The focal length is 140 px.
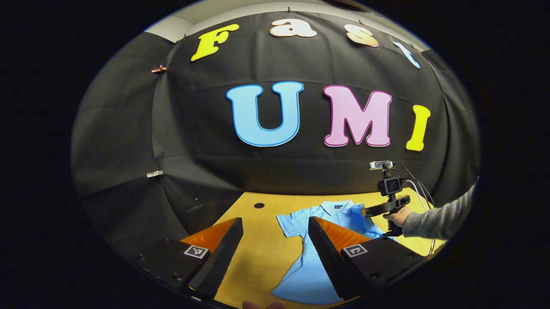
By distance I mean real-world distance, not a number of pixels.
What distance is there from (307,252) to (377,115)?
0.708 m

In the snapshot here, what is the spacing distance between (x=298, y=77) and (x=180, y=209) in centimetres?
101.4

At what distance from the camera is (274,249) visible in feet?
1.233

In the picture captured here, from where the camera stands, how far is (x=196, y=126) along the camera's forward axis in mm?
619

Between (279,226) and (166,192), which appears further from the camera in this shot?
(166,192)

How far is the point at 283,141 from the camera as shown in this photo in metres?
0.594

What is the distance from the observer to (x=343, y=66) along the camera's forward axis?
0.454 meters

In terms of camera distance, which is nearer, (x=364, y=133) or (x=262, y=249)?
(x=262, y=249)

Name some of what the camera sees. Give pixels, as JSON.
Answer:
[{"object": "grey sleeve", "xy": [442, 219]}, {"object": "shirt", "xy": [309, 266]}]

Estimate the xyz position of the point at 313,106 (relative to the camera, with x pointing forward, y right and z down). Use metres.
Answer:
(0.533, 0.165, -0.243)

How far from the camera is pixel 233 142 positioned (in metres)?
0.636

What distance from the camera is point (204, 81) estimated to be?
52.6 centimetres

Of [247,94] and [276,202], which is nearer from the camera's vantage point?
[247,94]

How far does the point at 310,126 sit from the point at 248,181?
47.5cm

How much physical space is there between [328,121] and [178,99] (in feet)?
2.582

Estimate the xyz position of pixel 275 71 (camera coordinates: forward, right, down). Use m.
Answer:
(0.497, 0.005, -0.428)

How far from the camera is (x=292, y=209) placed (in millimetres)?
627

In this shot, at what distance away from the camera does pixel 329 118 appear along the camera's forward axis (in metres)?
0.541
